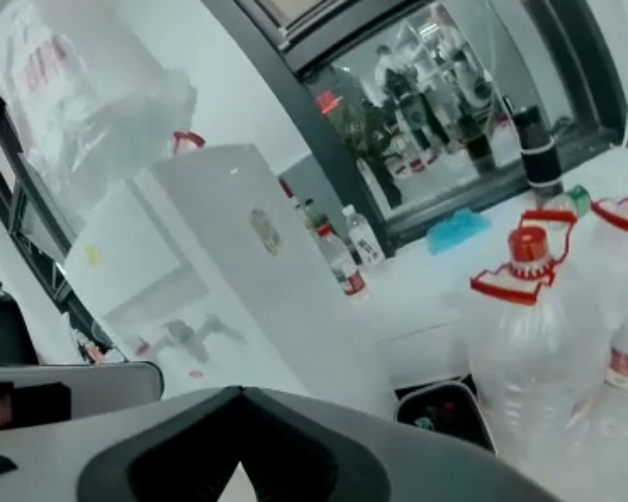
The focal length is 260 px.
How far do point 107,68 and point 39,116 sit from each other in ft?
0.420

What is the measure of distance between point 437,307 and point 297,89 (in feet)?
2.210

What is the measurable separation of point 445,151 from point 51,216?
7.230ft

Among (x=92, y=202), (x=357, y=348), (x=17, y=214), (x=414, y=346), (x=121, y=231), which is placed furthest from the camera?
(x=17, y=214)

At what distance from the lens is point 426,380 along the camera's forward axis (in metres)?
0.666

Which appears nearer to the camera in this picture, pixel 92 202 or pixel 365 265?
pixel 92 202

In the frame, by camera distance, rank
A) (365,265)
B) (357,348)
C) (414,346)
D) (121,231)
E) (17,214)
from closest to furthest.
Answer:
(121,231) < (357,348) < (414,346) < (365,265) < (17,214)

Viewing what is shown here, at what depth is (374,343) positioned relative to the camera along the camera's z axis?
2.203 feet

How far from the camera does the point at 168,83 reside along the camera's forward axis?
29.4 centimetres

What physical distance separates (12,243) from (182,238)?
280.6cm

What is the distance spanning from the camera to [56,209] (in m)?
1.165

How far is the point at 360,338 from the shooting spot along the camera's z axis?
0.527 metres

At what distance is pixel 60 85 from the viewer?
20.3 cm

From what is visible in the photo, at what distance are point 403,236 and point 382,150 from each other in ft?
0.995

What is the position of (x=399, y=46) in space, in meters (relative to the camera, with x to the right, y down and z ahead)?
(0.311, -0.658, 0.729)

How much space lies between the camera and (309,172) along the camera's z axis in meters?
0.859

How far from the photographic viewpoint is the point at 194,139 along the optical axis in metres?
0.325

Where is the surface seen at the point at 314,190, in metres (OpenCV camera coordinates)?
(0.006, -0.207, 0.884)

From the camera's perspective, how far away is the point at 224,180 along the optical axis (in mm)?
294

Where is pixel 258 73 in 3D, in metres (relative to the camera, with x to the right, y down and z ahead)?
(-0.136, -0.518, 0.655)

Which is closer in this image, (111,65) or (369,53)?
(111,65)

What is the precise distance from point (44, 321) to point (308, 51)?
273.3 centimetres

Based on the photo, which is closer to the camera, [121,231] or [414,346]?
[121,231]
